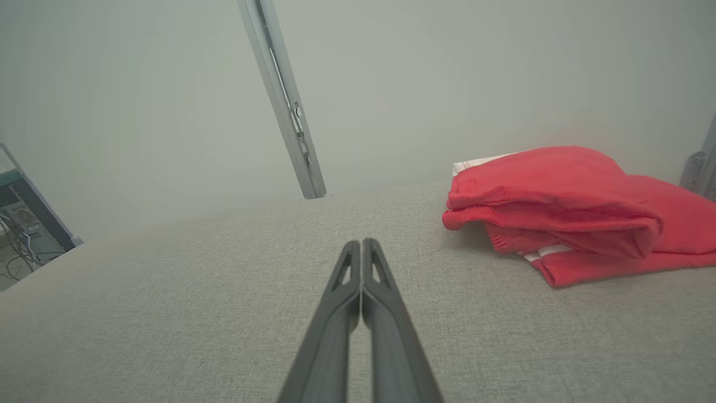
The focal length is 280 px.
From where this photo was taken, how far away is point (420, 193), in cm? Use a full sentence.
The distance between the lens and point (420, 193) is 41.5 cm.

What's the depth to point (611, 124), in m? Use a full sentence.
The z-distance from the camera to point (611, 124) is 0.624 m.

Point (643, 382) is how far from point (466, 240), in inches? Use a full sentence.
The estimated distance from point (643, 382) to point (466, 240) is 6.5 in.

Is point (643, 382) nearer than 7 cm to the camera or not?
No

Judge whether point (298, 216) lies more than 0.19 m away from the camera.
Yes

